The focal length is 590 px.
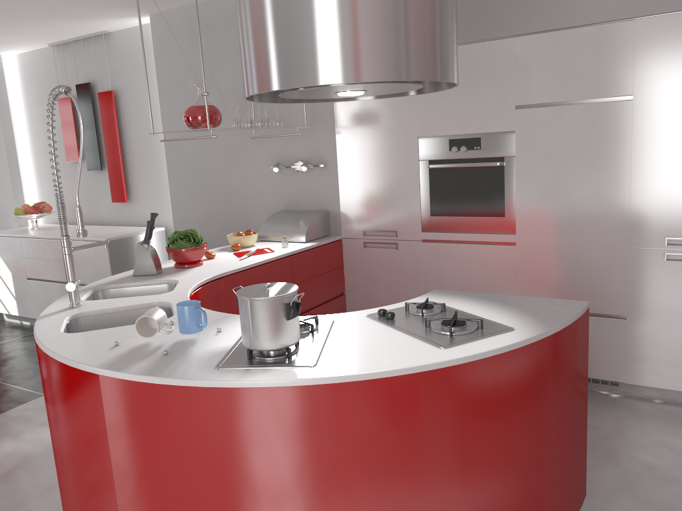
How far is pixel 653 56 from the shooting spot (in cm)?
294

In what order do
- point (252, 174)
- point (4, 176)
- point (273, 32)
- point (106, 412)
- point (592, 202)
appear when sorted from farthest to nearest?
point (4, 176), point (252, 174), point (592, 202), point (106, 412), point (273, 32)

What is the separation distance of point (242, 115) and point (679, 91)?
281 centimetres

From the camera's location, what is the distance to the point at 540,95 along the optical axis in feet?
10.7

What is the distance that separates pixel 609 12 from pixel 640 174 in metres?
0.84

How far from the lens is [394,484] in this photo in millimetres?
1696

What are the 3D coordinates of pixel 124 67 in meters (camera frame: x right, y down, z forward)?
(-1.90, -1.65, 5.19)

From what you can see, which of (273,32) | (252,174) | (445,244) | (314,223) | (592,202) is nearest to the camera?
(273,32)

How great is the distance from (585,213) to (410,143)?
1.12 metres

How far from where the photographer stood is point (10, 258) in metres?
5.48

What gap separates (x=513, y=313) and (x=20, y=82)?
19.2ft

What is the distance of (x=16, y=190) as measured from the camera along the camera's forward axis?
6120 mm

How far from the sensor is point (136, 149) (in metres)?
5.31

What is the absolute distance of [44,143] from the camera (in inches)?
236

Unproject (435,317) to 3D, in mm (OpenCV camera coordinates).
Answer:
(332, 218, 2067)

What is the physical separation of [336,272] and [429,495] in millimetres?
2418

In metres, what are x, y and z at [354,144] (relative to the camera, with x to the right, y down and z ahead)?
(0.09, -0.73, 3.91)

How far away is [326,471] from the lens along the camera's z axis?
5.46 ft

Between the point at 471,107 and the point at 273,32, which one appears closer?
the point at 273,32

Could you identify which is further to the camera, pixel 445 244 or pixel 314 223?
pixel 314 223

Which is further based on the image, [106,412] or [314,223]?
[314,223]

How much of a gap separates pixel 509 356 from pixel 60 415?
1502 mm

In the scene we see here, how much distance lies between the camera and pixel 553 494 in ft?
6.59
